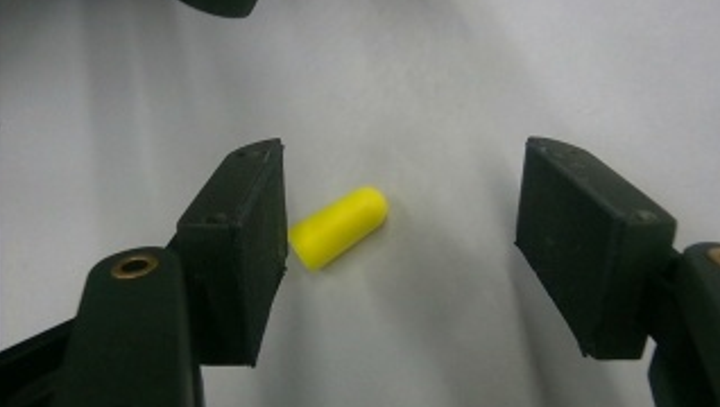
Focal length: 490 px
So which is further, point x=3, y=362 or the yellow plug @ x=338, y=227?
Farther: the yellow plug @ x=338, y=227
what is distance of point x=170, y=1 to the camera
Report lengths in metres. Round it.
Maybe 0.18 metres.
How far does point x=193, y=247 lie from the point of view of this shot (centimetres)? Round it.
Depth: 7 centimetres.
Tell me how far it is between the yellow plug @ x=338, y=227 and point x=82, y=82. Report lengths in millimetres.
That's roughly 120 millimetres.
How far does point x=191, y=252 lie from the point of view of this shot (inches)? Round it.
Looks like 3 inches.
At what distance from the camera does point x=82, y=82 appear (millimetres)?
174 millimetres.
